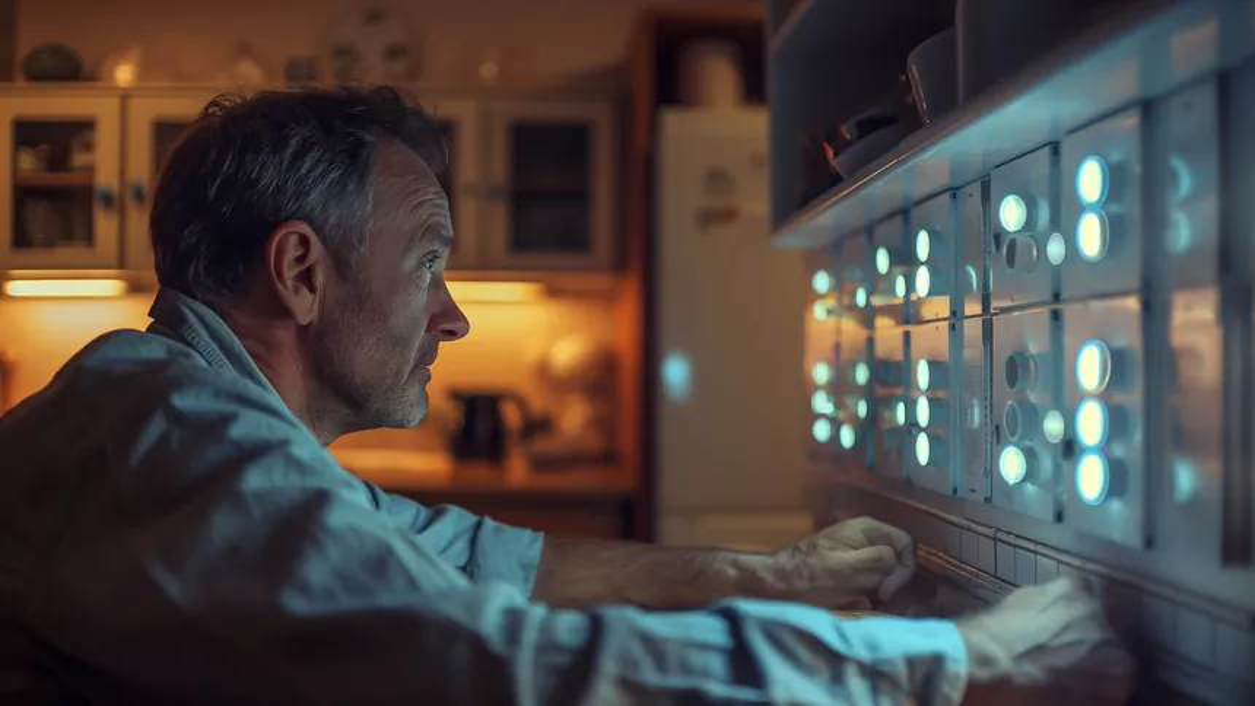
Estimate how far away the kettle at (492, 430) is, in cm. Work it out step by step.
Edge pixels: (456, 426), (551, 426)
Real size: about 23.8 cm
Size in pixels = 551 - 456 = 95 px
Focal length: about 1080 px
Depth = focal length * real size / size in pixels = 1080 * 23.8 / 95 = 270.6 cm
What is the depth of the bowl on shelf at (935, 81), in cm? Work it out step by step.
Edge pixels: (931, 37), (933, 120)
Real size: about 5.8 cm
Size in pixels = sqrt((933 - 931)^2 + (120 - 37)^2) = 83 px
Depth = focal length * real size / size in pixels = 1080 * 5.8 / 83 = 75.5 cm
